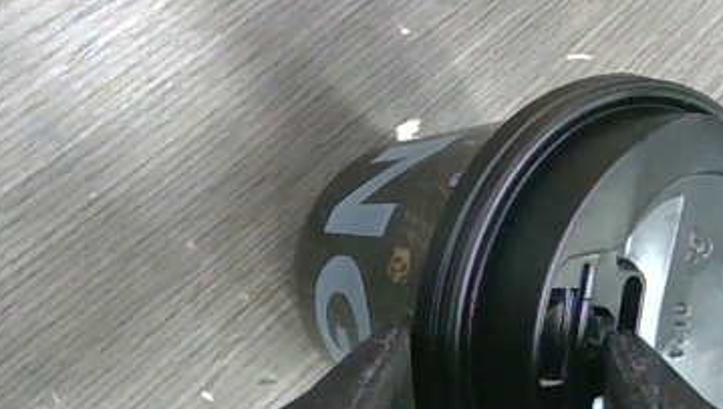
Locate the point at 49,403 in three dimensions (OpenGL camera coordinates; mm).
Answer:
(-65, -43, -199)

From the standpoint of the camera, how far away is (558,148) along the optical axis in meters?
0.138

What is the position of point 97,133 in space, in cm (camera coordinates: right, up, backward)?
(-5.5, 1.5, -20.0)

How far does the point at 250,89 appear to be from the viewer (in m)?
0.215

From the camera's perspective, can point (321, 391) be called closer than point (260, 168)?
Yes

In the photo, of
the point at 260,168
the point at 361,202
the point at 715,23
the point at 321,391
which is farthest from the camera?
the point at 715,23

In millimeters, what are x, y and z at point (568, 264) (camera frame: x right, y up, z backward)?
(32, -9, -130)

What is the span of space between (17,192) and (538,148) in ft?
0.369

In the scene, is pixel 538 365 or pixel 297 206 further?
pixel 297 206

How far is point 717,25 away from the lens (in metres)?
0.290

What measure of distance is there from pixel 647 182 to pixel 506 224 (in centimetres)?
2.5

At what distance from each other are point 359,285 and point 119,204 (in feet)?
0.194

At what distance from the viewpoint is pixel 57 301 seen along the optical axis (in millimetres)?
198

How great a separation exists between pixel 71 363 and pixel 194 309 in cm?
2.8

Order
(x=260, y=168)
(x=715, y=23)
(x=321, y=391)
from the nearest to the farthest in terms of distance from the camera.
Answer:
(x=321, y=391) → (x=260, y=168) → (x=715, y=23)

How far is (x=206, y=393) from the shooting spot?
0.214 m

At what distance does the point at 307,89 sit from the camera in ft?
0.726

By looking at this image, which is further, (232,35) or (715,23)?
(715,23)

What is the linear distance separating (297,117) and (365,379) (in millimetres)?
114

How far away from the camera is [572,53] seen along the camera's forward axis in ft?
0.854

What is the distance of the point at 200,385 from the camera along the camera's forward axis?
0.701ft

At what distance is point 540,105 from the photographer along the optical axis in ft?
0.472

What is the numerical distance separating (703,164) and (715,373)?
3.9 centimetres
